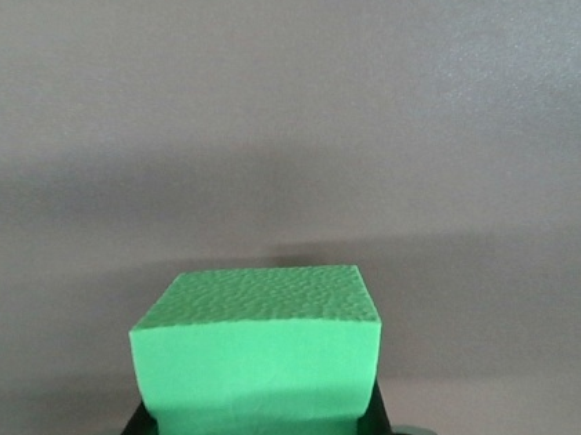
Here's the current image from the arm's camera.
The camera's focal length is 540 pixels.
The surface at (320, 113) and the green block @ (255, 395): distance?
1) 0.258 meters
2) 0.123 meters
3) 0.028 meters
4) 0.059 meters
2
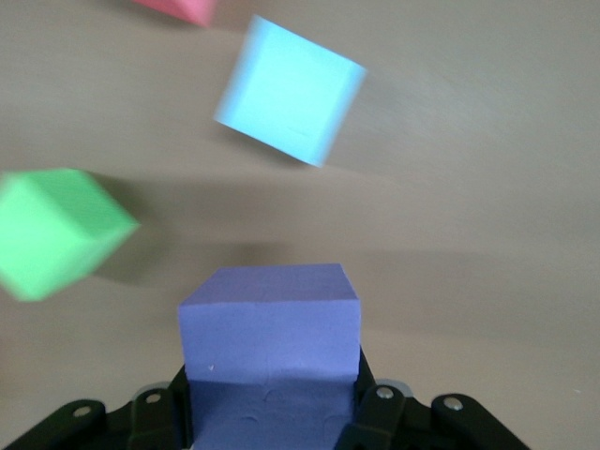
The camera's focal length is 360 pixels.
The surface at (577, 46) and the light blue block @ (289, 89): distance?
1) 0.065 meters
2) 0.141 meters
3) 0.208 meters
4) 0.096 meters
3
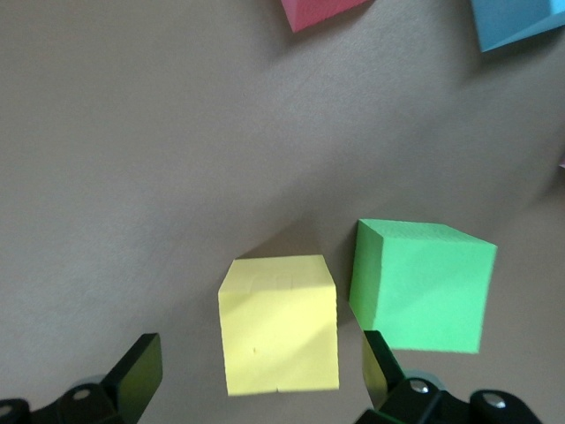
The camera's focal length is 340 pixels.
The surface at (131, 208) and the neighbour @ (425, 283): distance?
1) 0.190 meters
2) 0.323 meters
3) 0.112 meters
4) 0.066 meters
1
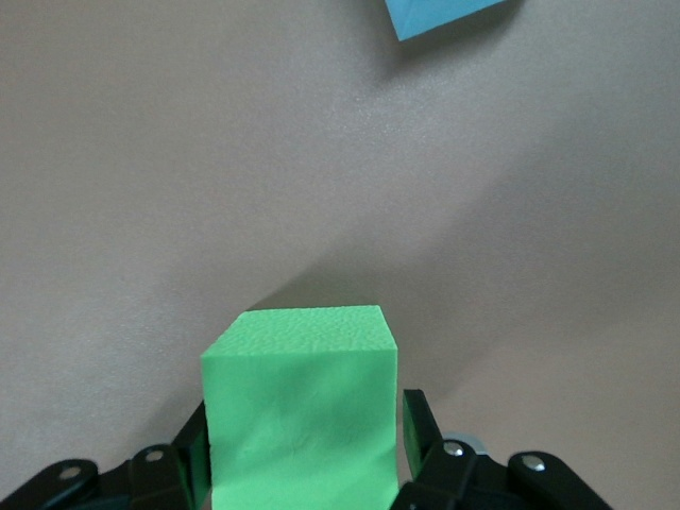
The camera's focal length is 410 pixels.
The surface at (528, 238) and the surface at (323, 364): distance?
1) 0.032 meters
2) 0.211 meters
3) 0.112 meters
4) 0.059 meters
3
